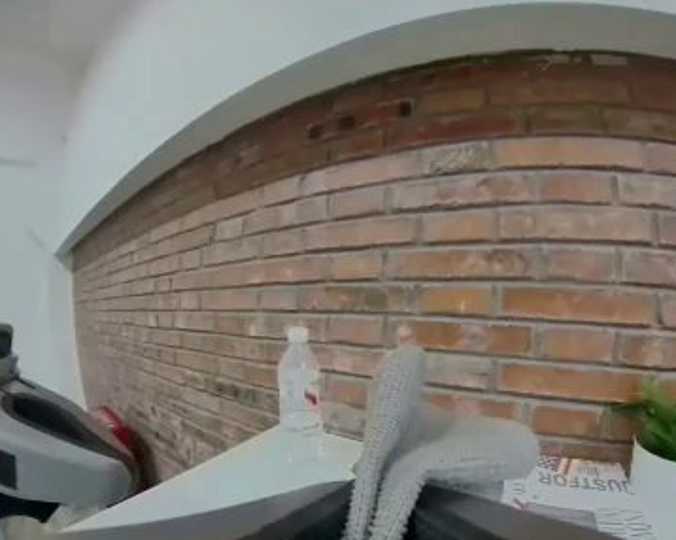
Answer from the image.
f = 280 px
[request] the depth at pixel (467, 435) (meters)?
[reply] 0.084
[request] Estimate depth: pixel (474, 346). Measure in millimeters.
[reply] 396
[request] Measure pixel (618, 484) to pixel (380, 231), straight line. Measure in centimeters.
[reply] 53.9
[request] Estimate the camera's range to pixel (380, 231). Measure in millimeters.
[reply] 506
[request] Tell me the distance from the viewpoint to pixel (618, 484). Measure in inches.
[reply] 7.7
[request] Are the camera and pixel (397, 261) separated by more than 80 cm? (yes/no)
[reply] No
